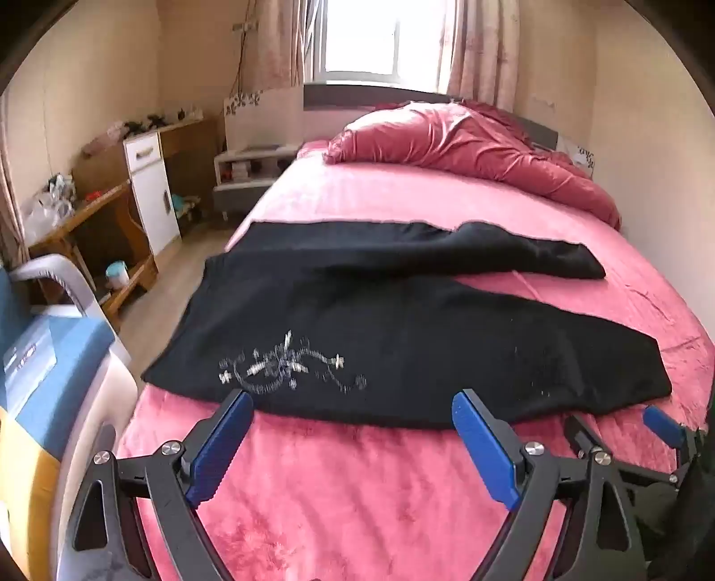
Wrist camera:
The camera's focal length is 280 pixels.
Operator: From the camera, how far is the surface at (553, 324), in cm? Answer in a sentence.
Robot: From the viewpoint of this photo, the surface at (553, 324) is 33.7 cm away.
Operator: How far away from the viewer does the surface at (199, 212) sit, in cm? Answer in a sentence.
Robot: From where the picture was taken, the surface at (199, 212) is about 166.3 cm away.
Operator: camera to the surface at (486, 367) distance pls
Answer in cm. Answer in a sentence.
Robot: The surface at (486, 367) appears at a camera distance of 29.4 cm.
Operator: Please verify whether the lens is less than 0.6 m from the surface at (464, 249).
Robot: Yes
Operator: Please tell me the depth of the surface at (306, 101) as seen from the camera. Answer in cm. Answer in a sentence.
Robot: In this image, the depth of the surface at (306, 101) is roughly 134.4 cm.
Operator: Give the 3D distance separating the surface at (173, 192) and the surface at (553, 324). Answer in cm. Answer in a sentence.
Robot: The straight-line distance between the surface at (173, 192) and the surface at (553, 324) is 228.0 cm.
